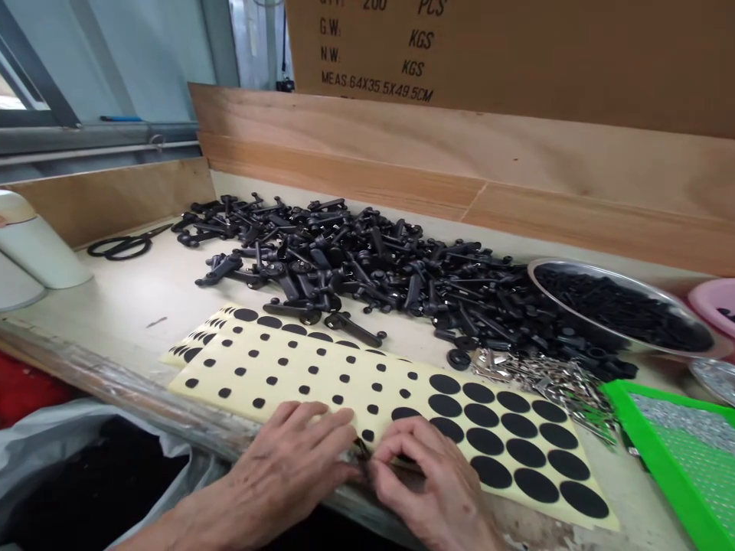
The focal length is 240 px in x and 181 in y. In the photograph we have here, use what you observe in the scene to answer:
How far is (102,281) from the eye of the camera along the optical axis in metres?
0.350

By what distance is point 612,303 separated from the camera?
0.548m

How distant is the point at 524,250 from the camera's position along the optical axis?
2.016ft

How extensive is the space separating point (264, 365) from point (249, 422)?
0.252 feet

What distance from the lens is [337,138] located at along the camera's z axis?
51.1 centimetres

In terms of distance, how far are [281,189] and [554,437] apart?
30.64 inches

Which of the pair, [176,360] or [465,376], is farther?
[465,376]

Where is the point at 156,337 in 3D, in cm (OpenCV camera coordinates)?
(-30.2, 11.8, 29.8)

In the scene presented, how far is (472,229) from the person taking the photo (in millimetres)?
589

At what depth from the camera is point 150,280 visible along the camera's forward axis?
0.377 meters

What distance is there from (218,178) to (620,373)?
1002mm

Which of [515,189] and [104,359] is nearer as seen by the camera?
[104,359]

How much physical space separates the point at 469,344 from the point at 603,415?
0.593 feet

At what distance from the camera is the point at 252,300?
38.7cm

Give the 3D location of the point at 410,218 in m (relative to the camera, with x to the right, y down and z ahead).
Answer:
(0.095, -0.177, 0.588)

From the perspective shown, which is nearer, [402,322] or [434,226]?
[402,322]

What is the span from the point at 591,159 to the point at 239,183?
0.749 metres

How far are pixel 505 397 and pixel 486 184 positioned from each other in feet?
1.605

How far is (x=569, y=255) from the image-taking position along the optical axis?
62.0 centimetres

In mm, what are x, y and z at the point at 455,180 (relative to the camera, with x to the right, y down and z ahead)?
(173, -261, 529)

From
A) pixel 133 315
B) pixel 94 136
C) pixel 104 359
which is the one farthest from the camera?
pixel 94 136

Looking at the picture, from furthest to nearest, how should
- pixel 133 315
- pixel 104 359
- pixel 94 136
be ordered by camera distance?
pixel 94 136 → pixel 133 315 → pixel 104 359

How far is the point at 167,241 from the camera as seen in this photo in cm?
47.1
